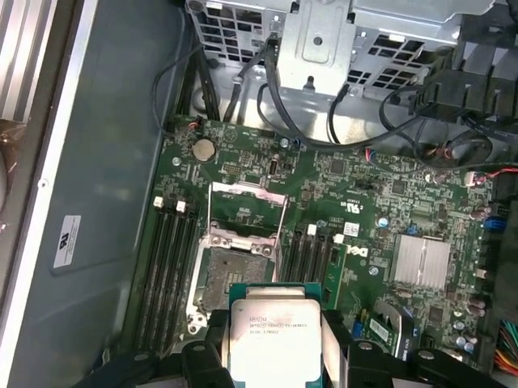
Check whether the heatsink measures more than 6cm from side to side. Return a boolean.
Answer:
False
